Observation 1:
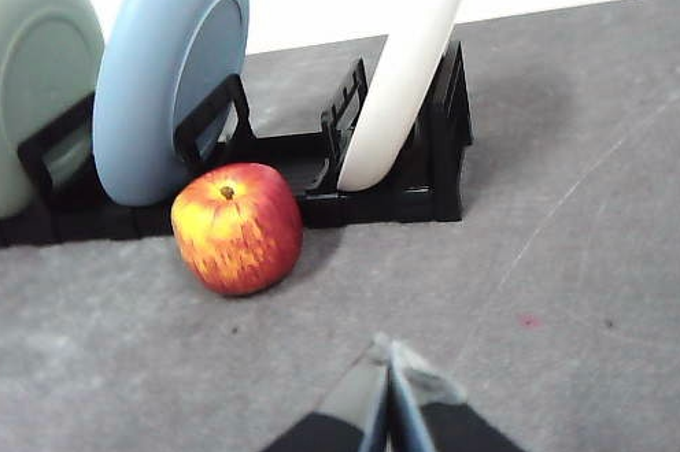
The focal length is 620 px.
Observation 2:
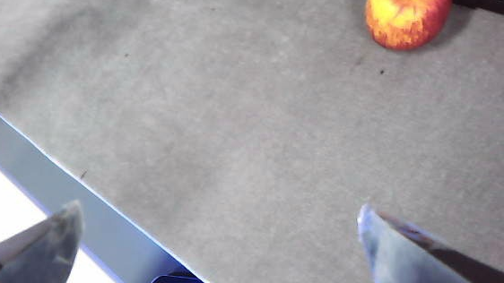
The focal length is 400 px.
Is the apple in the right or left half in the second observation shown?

right

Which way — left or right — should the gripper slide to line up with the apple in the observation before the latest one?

left

